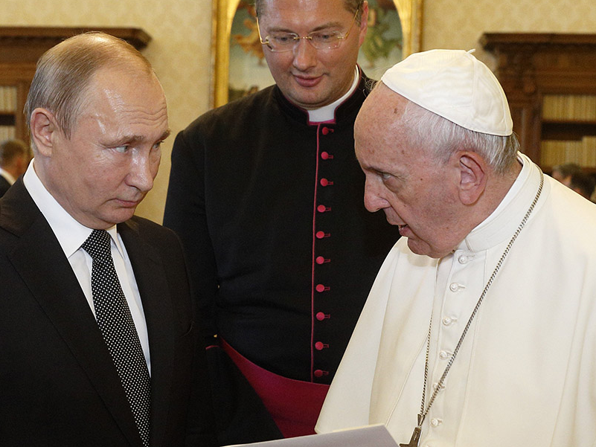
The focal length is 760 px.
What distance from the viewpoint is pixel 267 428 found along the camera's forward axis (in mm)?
2433

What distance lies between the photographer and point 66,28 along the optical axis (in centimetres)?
796

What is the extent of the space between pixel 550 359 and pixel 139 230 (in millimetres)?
1073

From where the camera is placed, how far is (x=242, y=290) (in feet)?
8.27

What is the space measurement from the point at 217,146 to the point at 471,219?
113 cm

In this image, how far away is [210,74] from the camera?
26.9 feet

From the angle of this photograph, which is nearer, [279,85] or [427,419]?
[427,419]

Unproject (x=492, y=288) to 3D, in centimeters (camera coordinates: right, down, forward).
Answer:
(47, 16, 186)

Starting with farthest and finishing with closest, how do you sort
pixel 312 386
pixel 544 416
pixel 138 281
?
pixel 312 386 > pixel 138 281 > pixel 544 416

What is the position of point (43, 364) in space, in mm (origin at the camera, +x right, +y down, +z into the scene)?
(-547, 302, 1636)

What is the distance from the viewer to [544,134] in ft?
26.5

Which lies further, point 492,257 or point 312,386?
point 312,386

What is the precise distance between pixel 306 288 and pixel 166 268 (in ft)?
2.00

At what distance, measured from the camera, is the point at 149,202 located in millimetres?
8263

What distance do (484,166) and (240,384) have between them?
3.79 feet

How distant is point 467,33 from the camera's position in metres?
8.05

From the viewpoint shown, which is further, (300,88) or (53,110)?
(300,88)

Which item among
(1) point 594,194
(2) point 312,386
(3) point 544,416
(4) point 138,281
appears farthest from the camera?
(1) point 594,194

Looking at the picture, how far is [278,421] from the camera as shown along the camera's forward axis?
8.13 ft

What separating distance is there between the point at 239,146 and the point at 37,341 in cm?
120

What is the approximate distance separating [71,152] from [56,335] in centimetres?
41

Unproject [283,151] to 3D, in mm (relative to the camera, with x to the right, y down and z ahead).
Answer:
(-51, -247, 2620)

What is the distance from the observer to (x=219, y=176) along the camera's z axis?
2619mm
